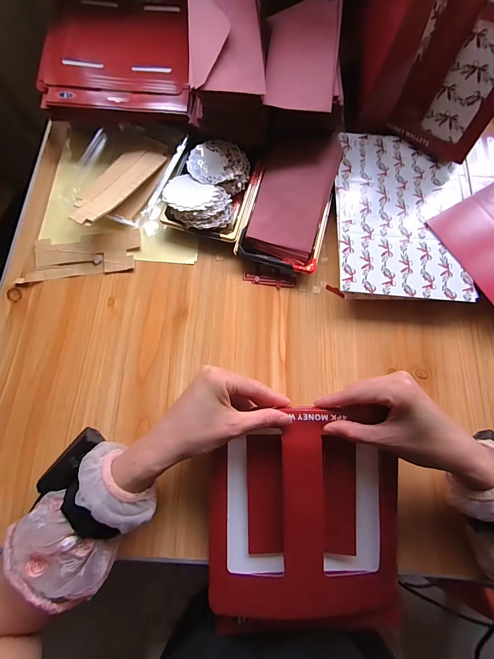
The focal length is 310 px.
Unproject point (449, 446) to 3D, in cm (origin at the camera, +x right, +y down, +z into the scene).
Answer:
(17.8, 10.3, 27.2)

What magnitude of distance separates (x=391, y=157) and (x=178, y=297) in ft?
1.23

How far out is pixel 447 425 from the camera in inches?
11.05

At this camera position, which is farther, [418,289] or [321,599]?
[418,289]

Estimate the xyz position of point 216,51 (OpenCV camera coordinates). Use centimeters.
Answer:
(-3.9, -34.8, 38.6)

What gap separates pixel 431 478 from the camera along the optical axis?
36.3 cm

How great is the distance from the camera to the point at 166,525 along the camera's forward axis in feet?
1.12

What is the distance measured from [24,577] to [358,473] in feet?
1.04

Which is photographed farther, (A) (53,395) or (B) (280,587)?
(A) (53,395)

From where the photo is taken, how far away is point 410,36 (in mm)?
362

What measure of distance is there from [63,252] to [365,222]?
0.42 m

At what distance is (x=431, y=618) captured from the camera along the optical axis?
72.8cm

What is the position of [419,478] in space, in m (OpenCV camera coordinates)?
(0.204, 0.176, 0.365)

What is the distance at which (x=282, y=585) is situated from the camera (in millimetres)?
310

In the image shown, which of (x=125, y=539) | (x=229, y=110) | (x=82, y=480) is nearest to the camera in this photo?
(x=82, y=480)

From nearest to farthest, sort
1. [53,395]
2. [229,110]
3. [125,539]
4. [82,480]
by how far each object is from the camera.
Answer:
[82,480] → [125,539] → [53,395] → [229,110]

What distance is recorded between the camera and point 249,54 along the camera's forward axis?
0.40m

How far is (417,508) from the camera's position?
35.1 cm

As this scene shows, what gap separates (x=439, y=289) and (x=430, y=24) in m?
0.33

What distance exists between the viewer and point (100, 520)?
27.1cm

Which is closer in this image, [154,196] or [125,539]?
[125,539]

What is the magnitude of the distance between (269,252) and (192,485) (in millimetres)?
312

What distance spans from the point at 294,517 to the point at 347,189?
420 millimetres
